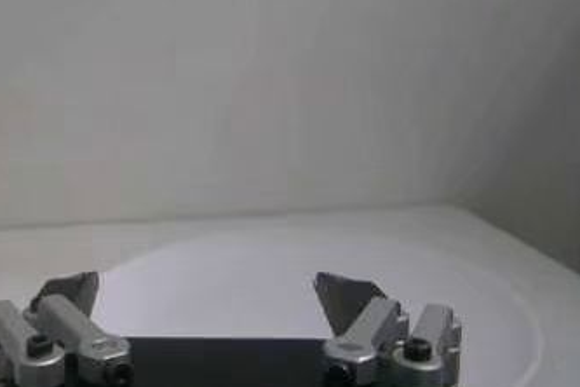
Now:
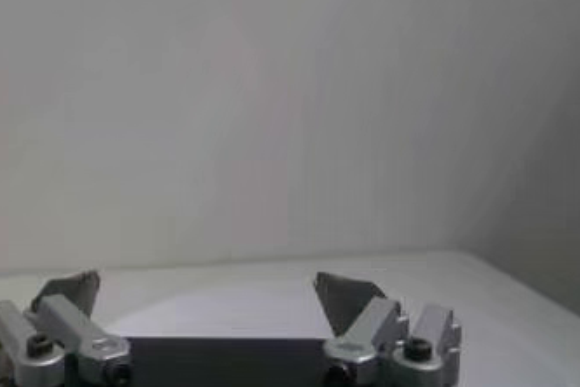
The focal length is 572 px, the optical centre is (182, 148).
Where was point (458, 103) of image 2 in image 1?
[455, 61]
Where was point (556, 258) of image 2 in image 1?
[547, 212]
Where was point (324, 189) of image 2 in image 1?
[322, 145]
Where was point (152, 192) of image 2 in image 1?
[156, 148]
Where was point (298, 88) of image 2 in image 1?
[297, 46]
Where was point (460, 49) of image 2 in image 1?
[458, 7]
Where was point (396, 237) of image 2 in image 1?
[391, 192]
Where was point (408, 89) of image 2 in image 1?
[405, 47]
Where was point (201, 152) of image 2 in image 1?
[202, 109]
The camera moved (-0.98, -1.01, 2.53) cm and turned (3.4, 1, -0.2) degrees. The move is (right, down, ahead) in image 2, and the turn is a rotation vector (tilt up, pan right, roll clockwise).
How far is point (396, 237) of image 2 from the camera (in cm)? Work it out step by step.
Match in image 1: (391, 192)
Lens distortion: small
Without the rotation = (391, 192) rotated by (-3.4, -1, 0.2) degrees = (381, 227)
Shift in x = 381 − 396 = -15 px
Pixels from centre = 381 − 182 = 199 px
Depth = (focal length × move right − pixels from centre × move ahead) ÷ shift = (572 × (-0.98) − 199 × 2.53) ÷ (-15) = (-560.56 − 503.47) ÷ (-15) = -1064.03 ÷ (-15) = 70.9 cm
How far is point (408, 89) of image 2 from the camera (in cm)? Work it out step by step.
Match in image 1: (405, 47)
Lens distortion: small
Without the rotation = (405, 47) rotated by (-3.4, -1, 0.2) degrees = (392, 83)
Shift in x = 392 − 408 = -16 px
Pixels from centre = 392 − 182 = 210 px
Depth = (focal length × move right − pixels from centre × move ahead) ÷ shift = (572 × (-0.98) − 210 × 2.53) ÷ (-16) = (-560.56 − 531.3) ÷ (-16) = -1091.86 ÷ (-16) = 68.2 cm
